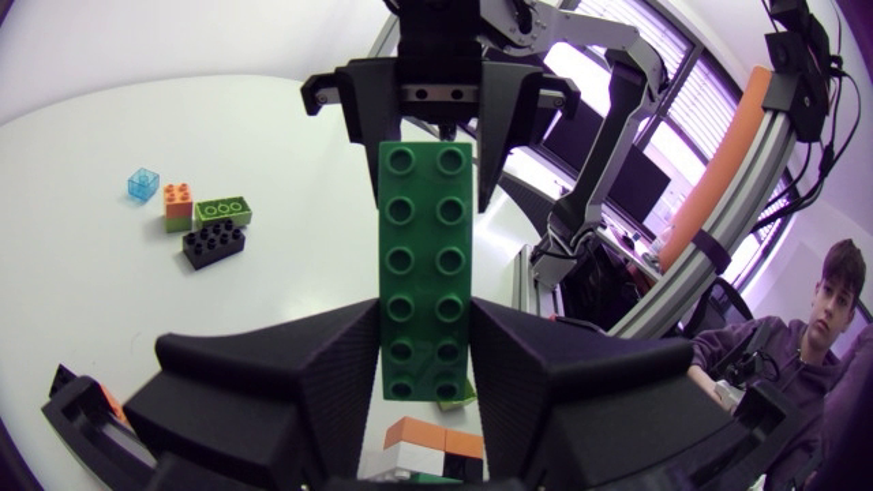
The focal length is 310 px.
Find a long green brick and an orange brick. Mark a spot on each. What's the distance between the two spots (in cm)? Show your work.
Long green brick: pixel (426, 169), depth ≈ 10.5 cm
Orange brick: pixel (411, 430), depth ≈ 16.6 cm
Offset in the image plane ≈ 15.1 cm
Depth offset = 16.6 − 10.5 = 6.1 cm
Distance = √(offset in the image plane² + depth offset²) = √(15.1² + 6.1²) = 16.3 cm
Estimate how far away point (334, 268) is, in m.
0.34
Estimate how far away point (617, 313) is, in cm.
150.3
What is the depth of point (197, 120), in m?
0.42
